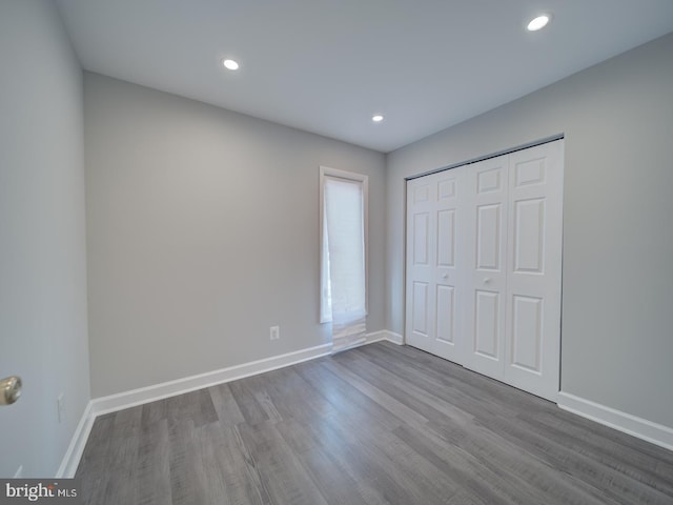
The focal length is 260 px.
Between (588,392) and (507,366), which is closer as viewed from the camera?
(588,392)

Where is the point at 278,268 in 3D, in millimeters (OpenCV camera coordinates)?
(-615, 172, 2748)

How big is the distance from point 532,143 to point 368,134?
5.21 feet

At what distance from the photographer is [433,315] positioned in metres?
3.08

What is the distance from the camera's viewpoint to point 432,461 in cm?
154

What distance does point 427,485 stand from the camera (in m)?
1.38

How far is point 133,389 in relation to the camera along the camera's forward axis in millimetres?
2072

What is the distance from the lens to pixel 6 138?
96 cm

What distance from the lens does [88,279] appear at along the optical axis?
1.92 meters

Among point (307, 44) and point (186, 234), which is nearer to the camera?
point (307, 44)

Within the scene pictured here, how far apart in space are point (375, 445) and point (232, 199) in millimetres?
2289

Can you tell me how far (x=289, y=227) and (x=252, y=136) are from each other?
3.19 feet

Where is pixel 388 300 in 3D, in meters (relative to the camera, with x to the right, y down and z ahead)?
(0.72, 0.66, 3.62)

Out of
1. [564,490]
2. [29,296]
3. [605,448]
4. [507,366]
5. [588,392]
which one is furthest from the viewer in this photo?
[507,366]

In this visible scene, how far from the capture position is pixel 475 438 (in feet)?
5.65

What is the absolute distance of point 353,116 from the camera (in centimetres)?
261

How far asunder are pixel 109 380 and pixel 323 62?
285cm

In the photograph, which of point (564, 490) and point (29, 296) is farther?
point (564, 490)

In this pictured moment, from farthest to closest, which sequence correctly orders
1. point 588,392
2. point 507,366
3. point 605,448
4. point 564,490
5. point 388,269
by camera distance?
point 388,269 > point 507,366 > point 588,392 > point 605,448 > point 564,490

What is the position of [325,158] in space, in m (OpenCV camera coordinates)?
(-0.13, -1.11, 3.06)

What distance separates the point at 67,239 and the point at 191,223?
83 centimetres

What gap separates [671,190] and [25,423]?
11.5 feet

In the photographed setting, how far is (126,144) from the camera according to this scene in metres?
2.04
